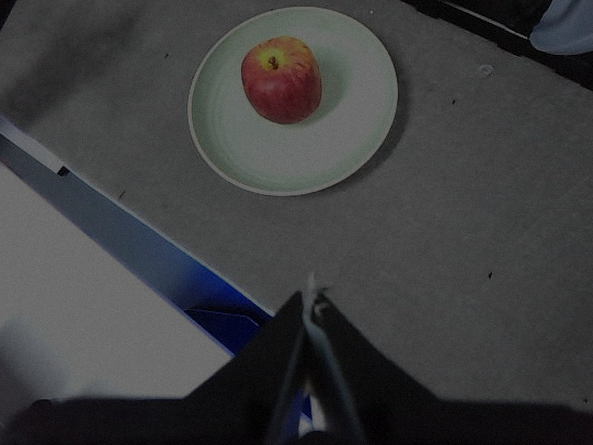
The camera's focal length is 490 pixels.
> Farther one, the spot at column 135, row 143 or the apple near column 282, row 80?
I'd go with the spot at column 135, row 143.
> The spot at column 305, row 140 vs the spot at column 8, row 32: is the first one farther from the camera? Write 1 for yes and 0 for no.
0
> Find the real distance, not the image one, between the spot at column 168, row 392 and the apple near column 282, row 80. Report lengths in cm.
Close to 27.9 cm.
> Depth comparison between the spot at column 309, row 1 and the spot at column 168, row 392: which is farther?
It would be the spot at column 309, row 1.
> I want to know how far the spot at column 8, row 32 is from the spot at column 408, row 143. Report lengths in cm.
Estimated: 46.9 cm.
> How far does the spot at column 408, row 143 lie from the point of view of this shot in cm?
Looks like 45.4 cm.
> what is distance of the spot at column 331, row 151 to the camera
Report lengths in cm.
I'd estimate 45.6 cm.
